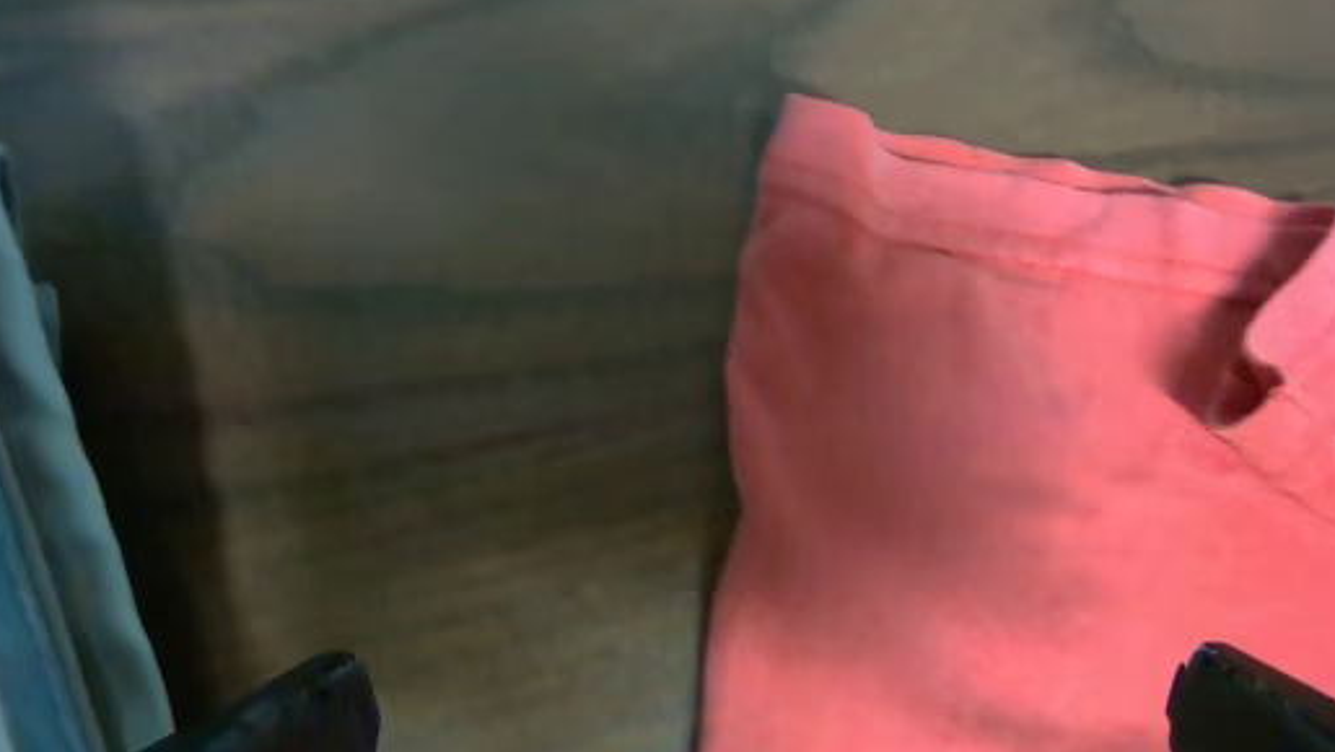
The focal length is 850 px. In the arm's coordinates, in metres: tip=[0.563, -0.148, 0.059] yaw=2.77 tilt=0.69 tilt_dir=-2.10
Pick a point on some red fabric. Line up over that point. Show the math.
Red fabric: pixel (1090, 462)
Going straight down, the gripper lands at: (726, 651)
Gap right in the image ≈ 0.072 m
Gap up in the image ≈ 0.037 m
Image right, in the arm's axes = (cos(yaw), sin(yaw)) = (cos(2.77), sin(2.77)) = (-0.932, 0.363)
Image up, in the arm's axes = (-sin(yaw), cos(yaw)) = (-0.363, -0.932)
Move = gap right * image right + gap up * image up = 0.072 * (-0.932, 0.363) + 0.037 * (-0.363, -0.932) = (-0.081, -0.008) m
Goal = tip + move = (0.563, -0.148) + (-0.081, -0.008) = (0.482, -0.156) m
Length of the move = sqrt((-0.081)^2 + (-0.008)^2) = 0.081 m
Lined up before the move (within 0.02 m)? 0.081 >= 0.02, so no
